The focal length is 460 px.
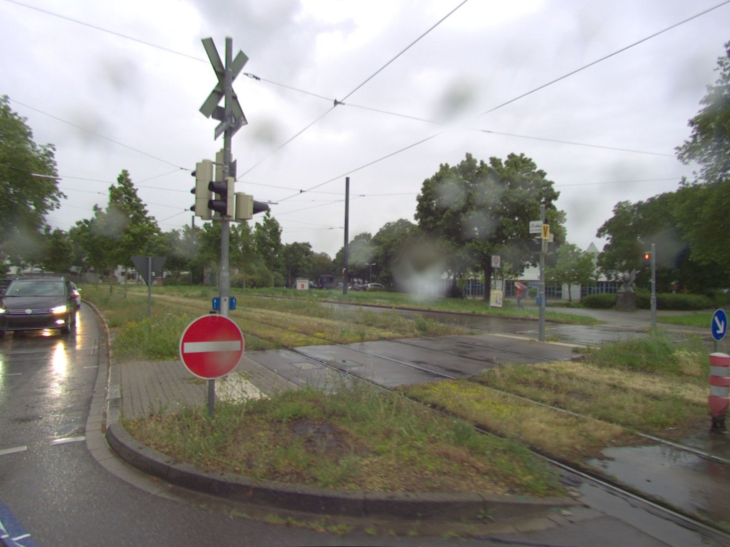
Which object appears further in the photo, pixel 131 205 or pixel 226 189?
pixel 131 205

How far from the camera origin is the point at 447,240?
125 ft

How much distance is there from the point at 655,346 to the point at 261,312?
1829cm

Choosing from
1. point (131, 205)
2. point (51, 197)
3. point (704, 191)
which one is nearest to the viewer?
point (131, 205)

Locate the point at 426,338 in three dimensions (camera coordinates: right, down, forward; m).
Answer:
(1.80, 1.86, 13.55)

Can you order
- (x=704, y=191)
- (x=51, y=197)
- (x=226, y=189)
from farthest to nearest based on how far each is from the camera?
(x=51, y=197)
(x=704, y=191)
(x=226, y=189)

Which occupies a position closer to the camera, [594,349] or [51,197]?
[594,349]

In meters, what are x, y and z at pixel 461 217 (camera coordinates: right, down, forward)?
(7.45, -4.26, 35.76)

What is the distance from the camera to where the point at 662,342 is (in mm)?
9101

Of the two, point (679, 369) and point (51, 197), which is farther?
point (51, 197)

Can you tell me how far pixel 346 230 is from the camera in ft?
143

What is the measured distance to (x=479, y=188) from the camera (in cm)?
3684

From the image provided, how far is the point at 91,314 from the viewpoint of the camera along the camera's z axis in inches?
830

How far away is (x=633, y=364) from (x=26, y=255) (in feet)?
207

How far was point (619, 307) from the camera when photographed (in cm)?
3651

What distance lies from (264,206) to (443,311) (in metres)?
19.1

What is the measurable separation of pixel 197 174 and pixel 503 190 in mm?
31962

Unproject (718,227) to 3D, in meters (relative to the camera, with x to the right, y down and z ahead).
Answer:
(23.68, -3.03, 31.65)

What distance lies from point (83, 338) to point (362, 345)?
7.82m

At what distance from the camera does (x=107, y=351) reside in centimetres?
924

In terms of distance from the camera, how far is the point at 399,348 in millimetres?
11038

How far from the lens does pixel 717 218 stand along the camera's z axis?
31387mm

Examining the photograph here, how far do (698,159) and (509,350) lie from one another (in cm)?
2951
